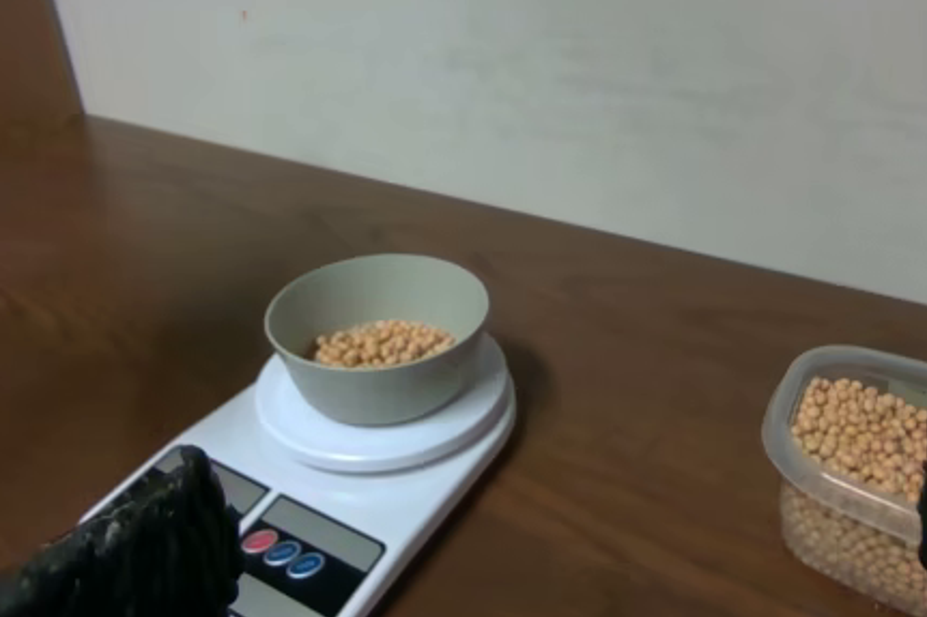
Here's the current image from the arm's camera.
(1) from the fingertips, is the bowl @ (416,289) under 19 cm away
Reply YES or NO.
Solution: NO
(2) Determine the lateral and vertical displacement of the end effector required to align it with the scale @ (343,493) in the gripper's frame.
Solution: 10.6 cm to the left, 17.9 cm down
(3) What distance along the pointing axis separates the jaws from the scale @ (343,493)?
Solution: About 19.2 cm
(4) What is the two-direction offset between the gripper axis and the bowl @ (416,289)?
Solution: 8.8 cm to the left, 12.8 cm down
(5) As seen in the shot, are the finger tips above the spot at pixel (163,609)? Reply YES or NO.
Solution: YES
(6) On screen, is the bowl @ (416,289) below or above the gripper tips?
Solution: Above
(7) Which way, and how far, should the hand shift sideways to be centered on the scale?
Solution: 10.6 cm to the left
